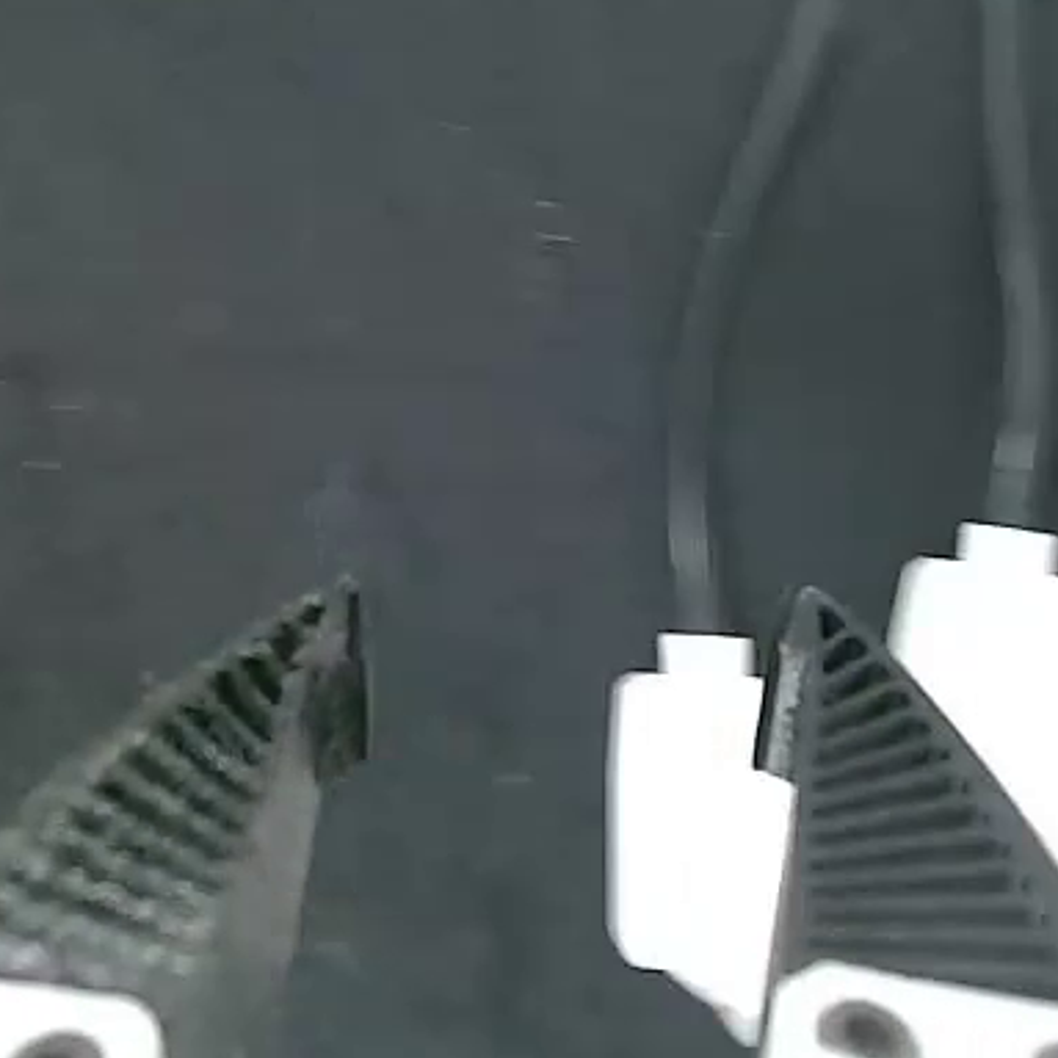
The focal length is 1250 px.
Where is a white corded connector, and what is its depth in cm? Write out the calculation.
Pixel: (697, 821)
Edges: (700, 636), (700, 998)
Size in pixels = 998 - 636 = 362 px
Physical size ≈ 6.2 cm
Distance from the camera = focal length · physical size / size in pixels = 1250 · 6.2 / 362 = 21.4 cm
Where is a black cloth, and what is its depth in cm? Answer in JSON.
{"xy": [156, 200], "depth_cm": 23.7}
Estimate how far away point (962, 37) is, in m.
0.238
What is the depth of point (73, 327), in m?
0.236
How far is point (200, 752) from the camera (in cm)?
10.1
